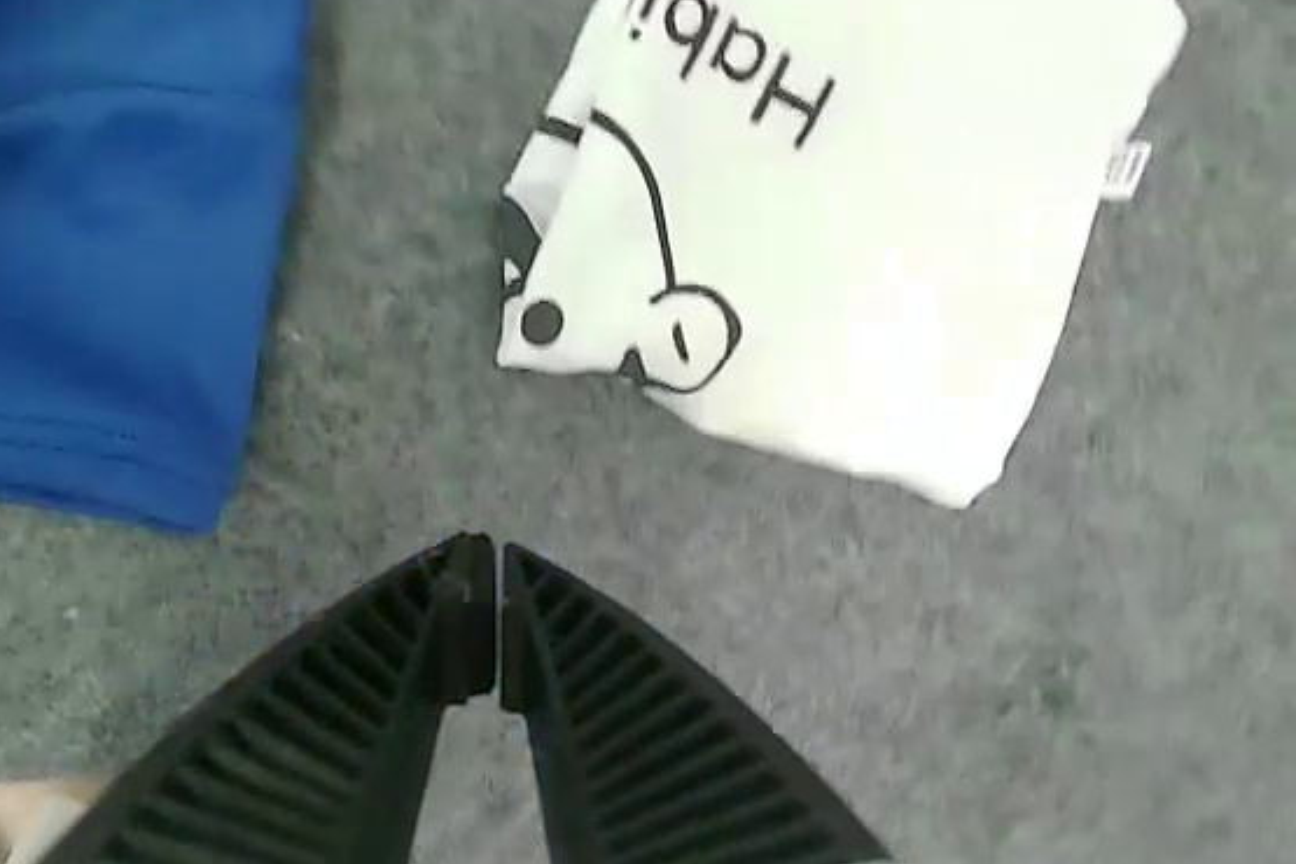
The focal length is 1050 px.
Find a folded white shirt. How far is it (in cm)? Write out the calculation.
Pixel: (853, 143)
Edge pixels: (579, 36), (1095, 207)
Apparent size = sqrt((1095 - 579)^2 + (207 - 36)^2) = 544 px
Actual size ≈ 14.0 cm
Distance = focal length * actual size / apparent size = 1050 * 14.0 / 544 = 27.0 cm
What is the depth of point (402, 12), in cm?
25.6
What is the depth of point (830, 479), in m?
0.299
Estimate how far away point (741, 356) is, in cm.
25.7
